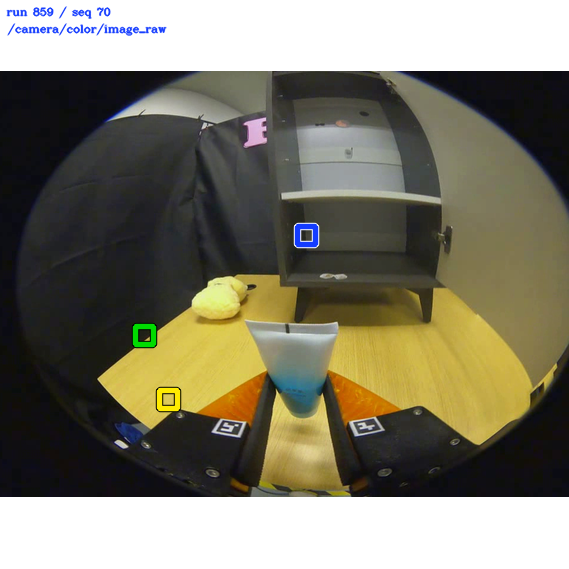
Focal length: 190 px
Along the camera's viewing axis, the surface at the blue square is 61.8cm out.
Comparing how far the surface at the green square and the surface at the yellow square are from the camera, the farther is the surface at the green square.
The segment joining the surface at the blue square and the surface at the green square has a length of 91.1cm.
